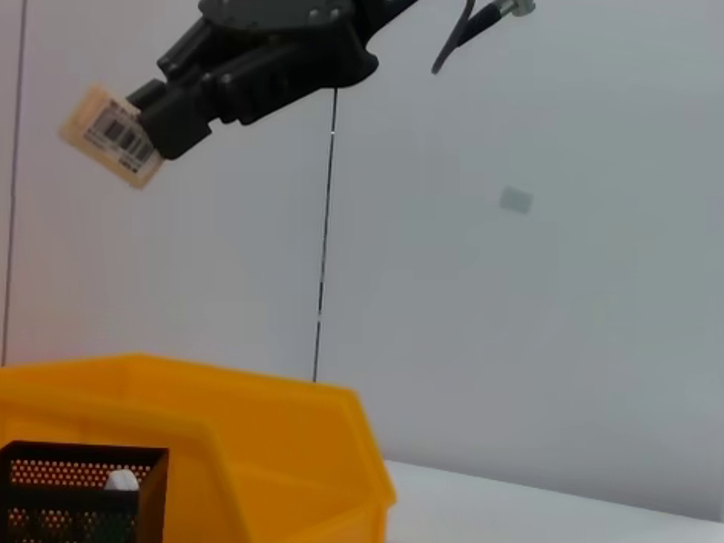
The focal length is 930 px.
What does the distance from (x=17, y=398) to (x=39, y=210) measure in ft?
0.467

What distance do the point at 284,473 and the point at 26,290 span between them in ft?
0.665

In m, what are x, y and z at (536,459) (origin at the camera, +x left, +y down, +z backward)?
(-0.163, 0.177, -0.872)

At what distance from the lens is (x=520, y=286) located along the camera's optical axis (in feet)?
2.874

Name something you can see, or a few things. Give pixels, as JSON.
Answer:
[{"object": "eraser", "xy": [111, 134]}]

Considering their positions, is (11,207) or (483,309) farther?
(483,309)

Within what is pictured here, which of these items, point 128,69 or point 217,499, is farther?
point 128,69

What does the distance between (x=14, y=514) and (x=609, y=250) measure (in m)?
0.604

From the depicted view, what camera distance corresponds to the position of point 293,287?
91.6cm

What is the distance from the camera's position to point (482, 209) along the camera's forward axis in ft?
2.917

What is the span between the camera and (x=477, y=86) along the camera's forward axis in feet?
2.915

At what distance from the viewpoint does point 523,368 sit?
2.874 feet

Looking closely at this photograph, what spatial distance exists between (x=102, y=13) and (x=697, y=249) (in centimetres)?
52.5

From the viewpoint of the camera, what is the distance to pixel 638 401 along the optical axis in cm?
83.6

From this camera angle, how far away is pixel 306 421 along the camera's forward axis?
58.2cm

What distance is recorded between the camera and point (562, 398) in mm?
863

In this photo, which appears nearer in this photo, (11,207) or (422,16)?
(11,207)

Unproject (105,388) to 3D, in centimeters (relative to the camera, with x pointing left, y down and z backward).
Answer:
(17.2, 7.9, -63.7)
